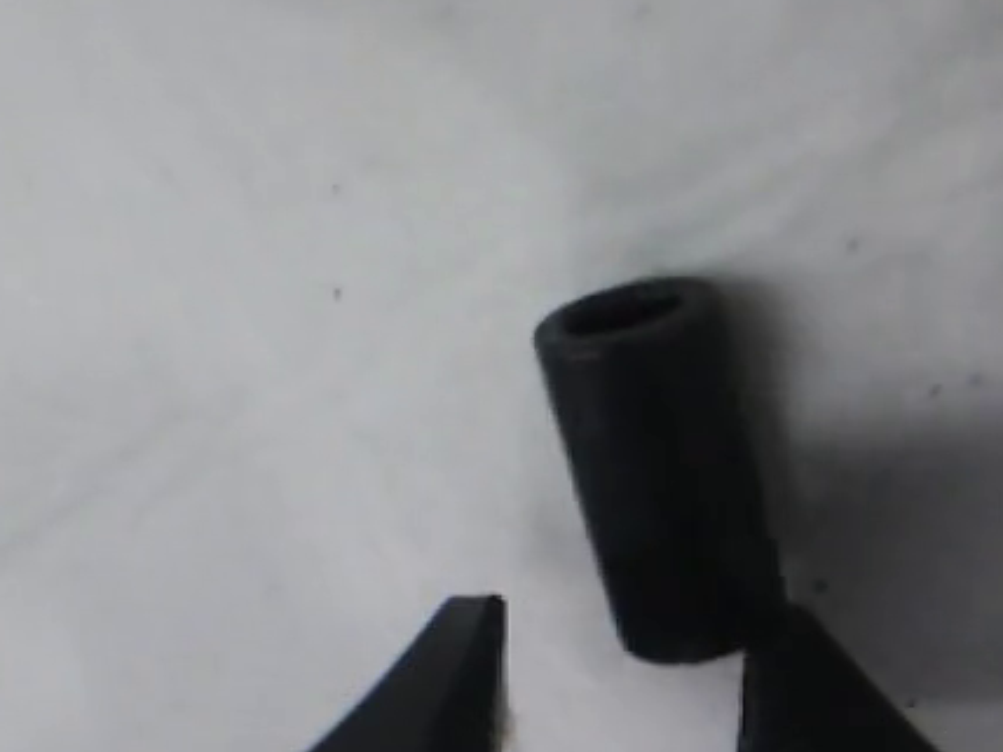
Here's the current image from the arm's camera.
What's the range from the camera to the black sleeve? (in cm)
11 centimetres
Judging by the image, how wide do you think the black sleeve is? (in cm)
2 centimetres
The black sleeve: how long? (in cm)
4 centimetres
